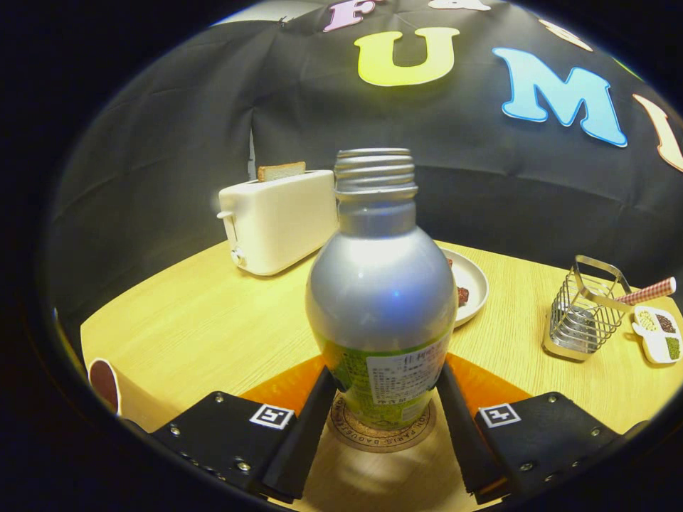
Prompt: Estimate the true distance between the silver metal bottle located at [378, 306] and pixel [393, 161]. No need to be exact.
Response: 5 centimetres.

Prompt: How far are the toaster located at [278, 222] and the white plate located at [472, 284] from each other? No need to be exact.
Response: 30 centimetres.

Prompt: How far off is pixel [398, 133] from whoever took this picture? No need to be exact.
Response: 49 centimetres.

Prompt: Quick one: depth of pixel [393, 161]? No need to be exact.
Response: 7 centimetres.

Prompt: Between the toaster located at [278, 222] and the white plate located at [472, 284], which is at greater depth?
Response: The toaster.

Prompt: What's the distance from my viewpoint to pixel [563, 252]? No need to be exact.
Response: 33 centimetres.

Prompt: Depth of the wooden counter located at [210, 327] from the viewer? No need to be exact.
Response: 27 centimetres.

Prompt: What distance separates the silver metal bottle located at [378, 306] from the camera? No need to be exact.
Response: 7 centimetres.

